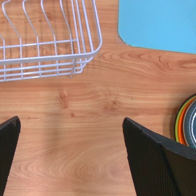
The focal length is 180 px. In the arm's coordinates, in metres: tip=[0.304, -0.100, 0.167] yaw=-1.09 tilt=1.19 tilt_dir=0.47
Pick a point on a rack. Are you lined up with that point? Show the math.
Rack: pixel (47, 58)
Where the gripper would land if lowered straight down: (68, 139)
Offset right in the picture ~ -0.028 m
Offset up in the picture ~ 0.085 m
Picture right, in the arm's axes = (cos(yaw), sin(yaw)) = (cos(-1.09), sin(-1.09)) = (0.462, -0.887)
Picture up, in the arm's axes = (-sin(yaw), cos(yaw)) = (0.887, 0.462)
Move = offset right * picture right + offset up * picture up = -0.028 * (0.462, -0.887) + 0.085 * (0.887, 0.462) = (0.062, 0.064) m
Target = tip + move = (0.304, -0.100) + (0.062, 0.064) = (0.366, -0.036) m
Distance to move = sqrt(0.062**2 + 0.064**2) = 0.089 m
Lined up (within 0.02 m)? 0.089 >= 0.02, so no
